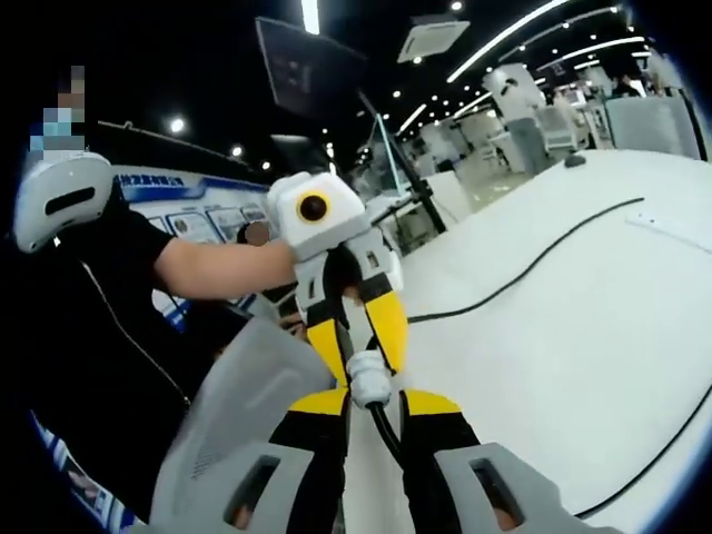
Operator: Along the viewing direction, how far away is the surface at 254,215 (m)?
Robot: 3.460 metres
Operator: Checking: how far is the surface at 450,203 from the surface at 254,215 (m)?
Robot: 3.017 metres
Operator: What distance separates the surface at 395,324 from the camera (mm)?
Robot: 133 millimetres
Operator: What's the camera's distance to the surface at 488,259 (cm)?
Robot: 39.4 centimetres
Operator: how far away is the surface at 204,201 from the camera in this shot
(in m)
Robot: 2.398 metres
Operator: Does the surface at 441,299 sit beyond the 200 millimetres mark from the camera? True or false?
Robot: true
